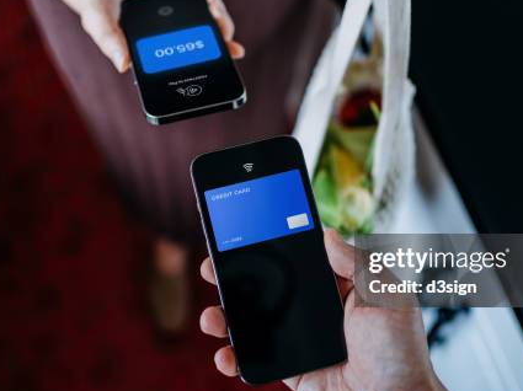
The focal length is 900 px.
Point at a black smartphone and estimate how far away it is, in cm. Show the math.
Position in the image: (270, 260)
Opposite edges: (243, 146), (297, 373)
Apparent size = √((297 - 243)² + (373 - 146)²) = 233 px
Actual size ≈ 13.8 cm
Distance = focal length × actual size / apparent size = 900 × 13.8 / 233 = 53.3 cm
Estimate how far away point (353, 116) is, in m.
0.638
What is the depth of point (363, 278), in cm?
53.7
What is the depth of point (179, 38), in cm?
56.3
